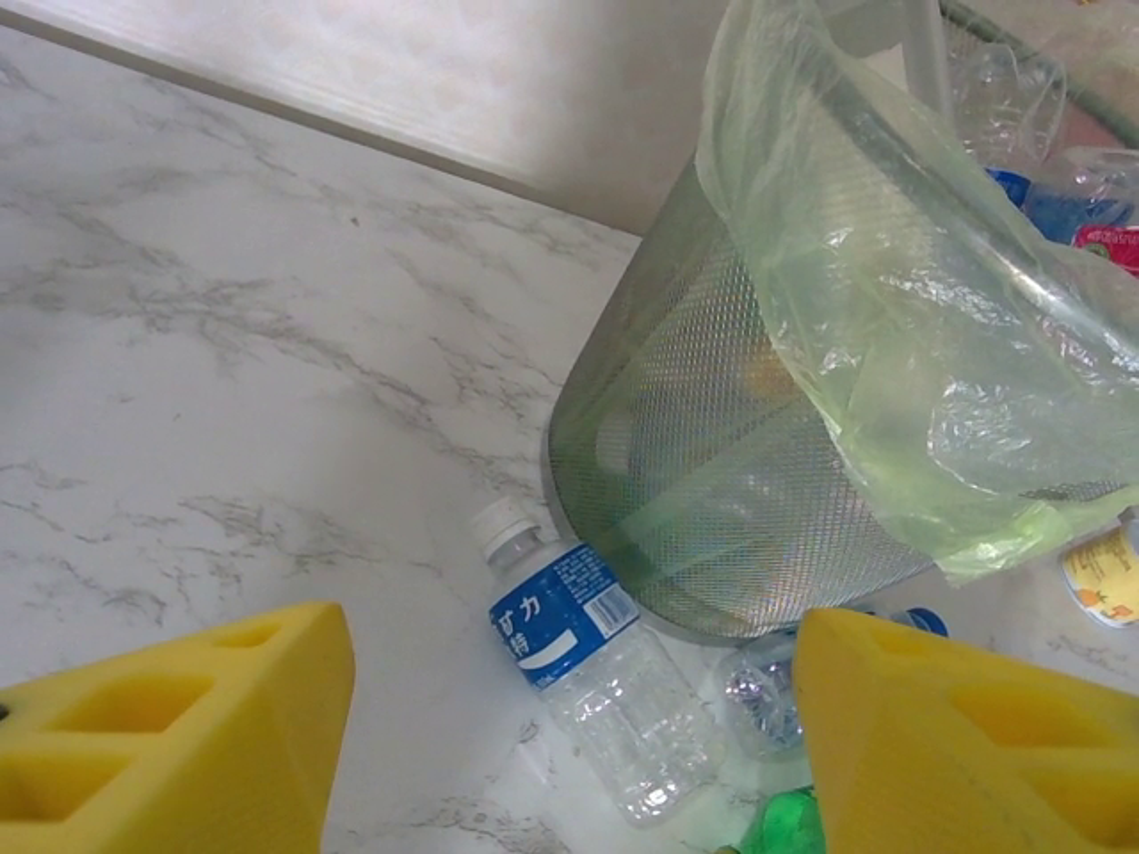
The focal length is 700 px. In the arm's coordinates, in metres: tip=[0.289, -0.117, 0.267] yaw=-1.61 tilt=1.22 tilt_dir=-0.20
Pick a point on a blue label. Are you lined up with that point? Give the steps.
Blue label: at (570, 614)
Spot straight below the gripper: below the image
Offset right in the image ≈ 0.088 m
Offset up in the image ≈ 0.099 m
Image right, in the arm's axes = (cos(yaw), sin(yaw)) = (cos(-1.61), sin(-1.61)) = (-0.039, -0.999)
Image up, in the arm's axes = (-sin(yaw), cos(yaw)) = (0.999, -0.039)
Move = offset right · image right + offset up · image up = 0.088 · (-0.039, -0.999) + 0.099 · (0.999, -0.039) = (0.095, -0.092) m
Target = tip + move = (0.289, -0.117) + (0.095, -0.092) = (0.384, -0.209) m
Length of the move = √(0.095² + (-0.092)²) = 0.132 m
Lined up (within 0.02 m)? 0.132 ≥ 0.02, so no
